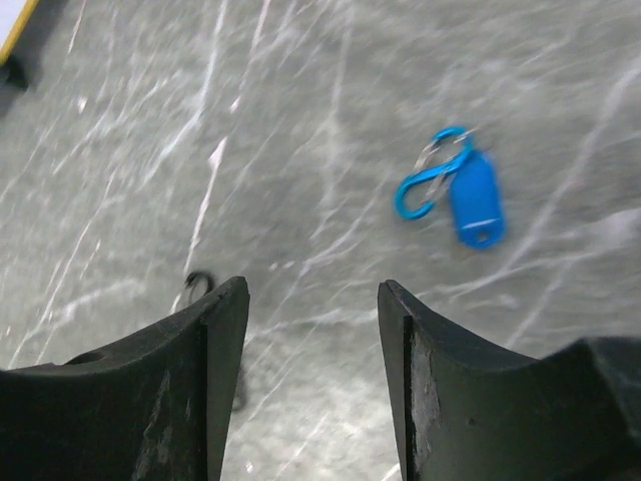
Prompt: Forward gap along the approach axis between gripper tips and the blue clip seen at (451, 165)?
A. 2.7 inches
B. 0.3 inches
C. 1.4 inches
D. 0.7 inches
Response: A

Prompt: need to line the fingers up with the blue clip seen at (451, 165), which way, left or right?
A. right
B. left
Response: A

